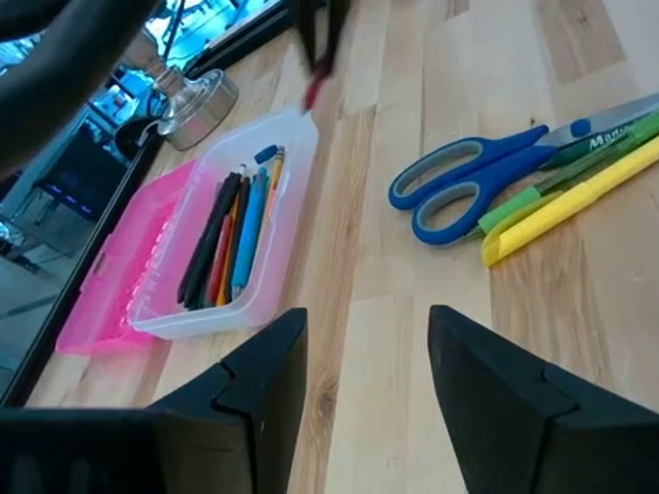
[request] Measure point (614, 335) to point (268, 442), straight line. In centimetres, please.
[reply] About 17.4 centimeters.
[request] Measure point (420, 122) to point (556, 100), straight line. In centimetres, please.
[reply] About 9.8 centimeters.
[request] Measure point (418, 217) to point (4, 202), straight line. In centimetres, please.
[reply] About 361.0 centimeters.
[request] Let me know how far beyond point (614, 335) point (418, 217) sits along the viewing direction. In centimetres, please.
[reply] About 8.9 centimeters.
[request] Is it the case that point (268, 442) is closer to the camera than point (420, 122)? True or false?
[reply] True.
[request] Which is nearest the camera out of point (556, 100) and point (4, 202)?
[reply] Point (556, 100).
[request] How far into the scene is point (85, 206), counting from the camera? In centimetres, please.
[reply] About 308.2 centimeters.
